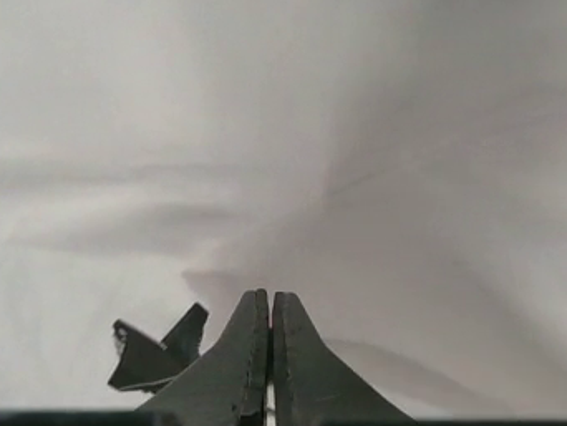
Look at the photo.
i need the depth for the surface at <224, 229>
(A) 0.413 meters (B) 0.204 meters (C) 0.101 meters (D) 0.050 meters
(B)
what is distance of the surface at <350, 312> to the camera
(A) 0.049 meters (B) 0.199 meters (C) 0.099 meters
(B)
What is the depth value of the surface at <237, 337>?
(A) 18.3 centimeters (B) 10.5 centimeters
(B)
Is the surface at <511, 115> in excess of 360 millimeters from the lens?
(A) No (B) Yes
(A)
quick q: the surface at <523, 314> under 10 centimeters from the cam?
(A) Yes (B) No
(B)
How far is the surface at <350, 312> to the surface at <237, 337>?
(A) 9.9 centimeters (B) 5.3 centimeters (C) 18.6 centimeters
(A)
